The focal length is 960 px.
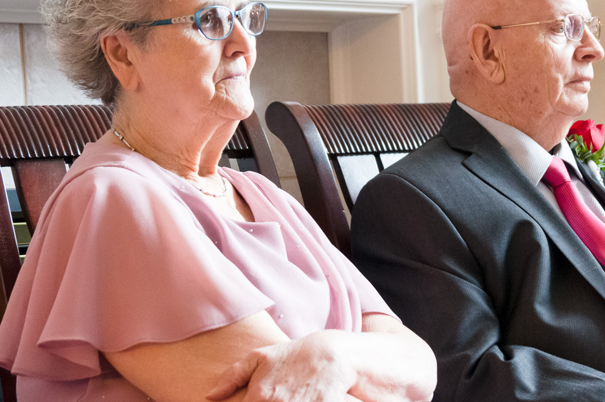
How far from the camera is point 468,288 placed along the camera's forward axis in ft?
4.61

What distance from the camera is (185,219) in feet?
3.58

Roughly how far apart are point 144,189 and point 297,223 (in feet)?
0.91

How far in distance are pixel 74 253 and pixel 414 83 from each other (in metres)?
1.24

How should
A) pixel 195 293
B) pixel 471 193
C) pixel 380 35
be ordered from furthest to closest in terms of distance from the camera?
pixel 380 35 > pixel 471 193 > pixel 195 293

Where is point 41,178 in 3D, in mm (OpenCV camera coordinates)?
(-382, -32, 1460)

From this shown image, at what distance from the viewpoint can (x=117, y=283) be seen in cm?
105

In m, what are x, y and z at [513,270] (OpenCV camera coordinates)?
(0.32, 0.11, 1.45)

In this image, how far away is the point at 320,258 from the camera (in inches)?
50.5

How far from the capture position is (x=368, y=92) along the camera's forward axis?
2.26m

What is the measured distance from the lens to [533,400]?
4.26ft

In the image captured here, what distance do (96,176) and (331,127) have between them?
0.70m

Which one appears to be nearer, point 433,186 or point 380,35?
point 433,186

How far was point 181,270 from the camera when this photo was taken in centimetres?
104

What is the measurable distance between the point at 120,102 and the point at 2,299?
12.4 inches

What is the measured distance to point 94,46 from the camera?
4.11ft

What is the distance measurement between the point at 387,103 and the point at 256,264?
0.99m

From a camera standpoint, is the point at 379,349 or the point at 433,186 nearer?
the point at 379,349

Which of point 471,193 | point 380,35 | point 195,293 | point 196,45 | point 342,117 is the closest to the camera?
point 195,293

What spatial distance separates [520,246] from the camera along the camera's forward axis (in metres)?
1.45

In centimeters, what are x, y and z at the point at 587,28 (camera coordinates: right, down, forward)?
(49, -30, 162)

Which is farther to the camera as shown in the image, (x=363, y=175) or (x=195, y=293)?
(x=363, y=175)

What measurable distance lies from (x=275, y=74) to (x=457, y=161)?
2.59ft
